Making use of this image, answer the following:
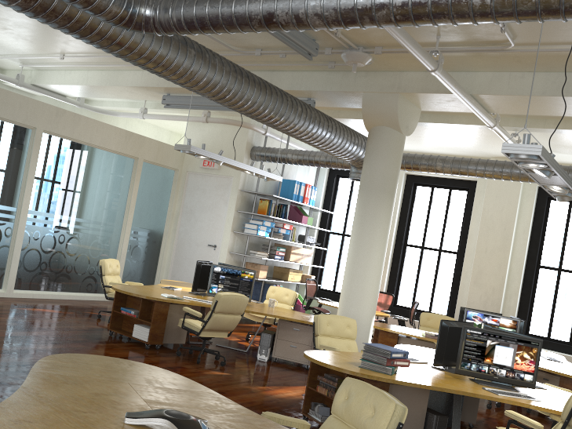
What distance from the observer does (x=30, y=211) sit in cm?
1180

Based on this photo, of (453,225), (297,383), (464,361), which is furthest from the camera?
(453,225)

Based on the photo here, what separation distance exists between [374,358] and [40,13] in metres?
4.50

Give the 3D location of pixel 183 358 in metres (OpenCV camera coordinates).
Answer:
(-1.40, 1.98, 9.54)

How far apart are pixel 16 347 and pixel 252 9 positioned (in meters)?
4.97

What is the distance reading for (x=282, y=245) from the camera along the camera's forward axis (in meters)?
16.3

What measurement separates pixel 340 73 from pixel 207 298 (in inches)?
155

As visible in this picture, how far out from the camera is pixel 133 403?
3853 millimetres

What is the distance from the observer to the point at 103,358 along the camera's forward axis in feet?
15.9

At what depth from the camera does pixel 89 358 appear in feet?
15.6

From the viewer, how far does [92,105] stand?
16.4 m

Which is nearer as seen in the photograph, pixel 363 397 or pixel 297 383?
pixel 363 397

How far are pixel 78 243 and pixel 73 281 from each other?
29.3 inches

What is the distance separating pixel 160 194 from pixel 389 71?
655cm

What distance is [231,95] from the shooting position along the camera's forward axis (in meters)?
8.29

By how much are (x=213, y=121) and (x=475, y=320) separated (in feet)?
20.1

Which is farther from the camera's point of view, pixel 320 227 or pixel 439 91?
pixel 320 227

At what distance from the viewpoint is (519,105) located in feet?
33.0

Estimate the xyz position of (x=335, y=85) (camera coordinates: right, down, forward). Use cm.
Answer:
(70, -190, 1063)

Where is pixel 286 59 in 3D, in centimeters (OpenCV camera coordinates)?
(-1, -226, 1032)

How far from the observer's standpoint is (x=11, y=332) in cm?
864

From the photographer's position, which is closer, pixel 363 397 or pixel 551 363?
pixel 363 397

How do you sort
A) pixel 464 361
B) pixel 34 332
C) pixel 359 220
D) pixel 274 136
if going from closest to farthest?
pixel 464 361
pixel 34 332
pixel 359 220
pixel 274 136
